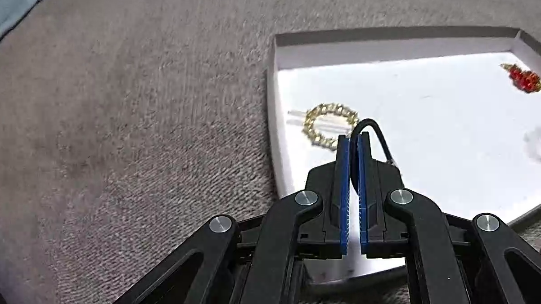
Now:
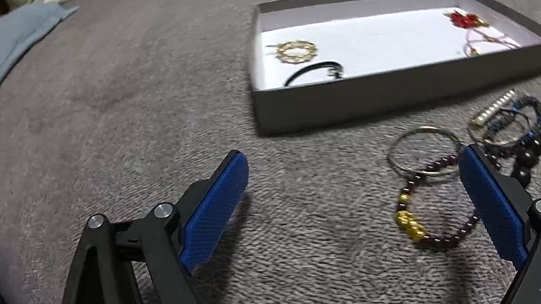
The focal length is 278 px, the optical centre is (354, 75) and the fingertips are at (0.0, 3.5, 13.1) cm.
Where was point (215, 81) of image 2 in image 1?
[218, 174]
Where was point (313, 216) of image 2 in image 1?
out of view
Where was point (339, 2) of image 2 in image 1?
[378, 40]
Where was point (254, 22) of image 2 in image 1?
[270, 61]
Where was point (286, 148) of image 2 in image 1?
out of view
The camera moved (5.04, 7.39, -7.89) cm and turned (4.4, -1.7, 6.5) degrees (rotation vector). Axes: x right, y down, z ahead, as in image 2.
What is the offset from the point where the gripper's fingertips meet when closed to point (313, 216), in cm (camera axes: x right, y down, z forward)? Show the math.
Same point in image 1: out of view, so can't triangulate
Depth ≈ 11.9 cm
Right of the camera ≈ -2.0 cm
Down from the camera ≈ 6.7 cm
From the fingertips = (right, down, depth) − fingertips = (-2.0, 6.7, 11.9) − (0.0, 3.5, 13.1) = (-2.0, 3.2, -1.2) cm
Between the fingers? no
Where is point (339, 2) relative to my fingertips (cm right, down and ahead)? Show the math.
Same point in image 1: (378, 40)
Lens distortion: small
With the camera's turn undone = (378, 40) rotated by (-4.4, 1.7, -6.5) degrees = (383, 58)
Disparity in y = 58 − 2 = 56 px
Pixels from centre = 58 − 75 = -17 px
Depth = (focal length × move down − pixels from centre × move ahead) / disparity = (278 × 7.39 − (-17) × (-7.89)) / 56 = (2054.42 − 134.13) / 56 = 1920.29 / 56 = 34.3 cm
Right of the camera ≈ -2.0 cm
Down from the camera ≈ -9.3 cm
From the fingertips = (right, down, depth) − fingertips = (-2.0, -9.3, 34.3) − (0.0, 3.5, 13.1) = (-2.0, -12.8, 21.2) cm
Between the fingers? no
